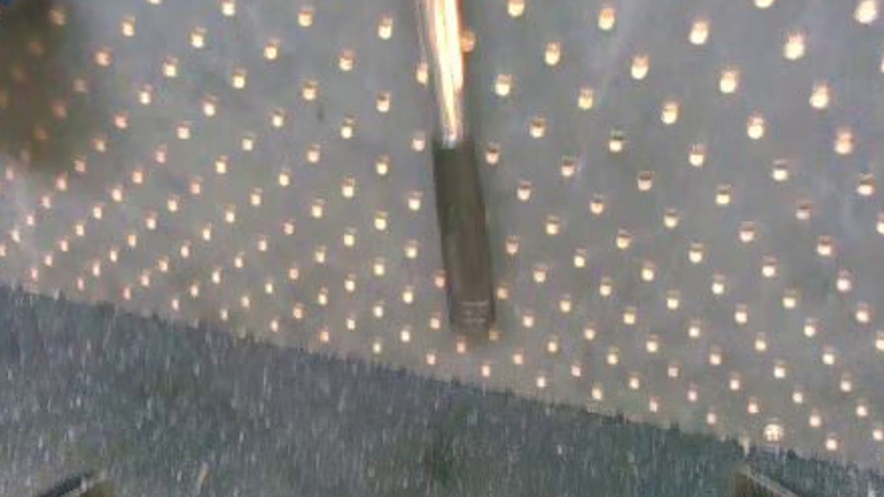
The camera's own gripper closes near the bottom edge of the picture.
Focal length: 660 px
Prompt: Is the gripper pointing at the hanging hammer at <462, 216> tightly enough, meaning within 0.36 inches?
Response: no

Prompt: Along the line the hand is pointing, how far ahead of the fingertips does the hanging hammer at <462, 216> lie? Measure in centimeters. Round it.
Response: 15 centimeters

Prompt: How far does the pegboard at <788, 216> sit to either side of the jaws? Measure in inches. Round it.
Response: 5 inches right

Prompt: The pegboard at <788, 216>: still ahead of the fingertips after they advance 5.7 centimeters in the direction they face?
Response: yes

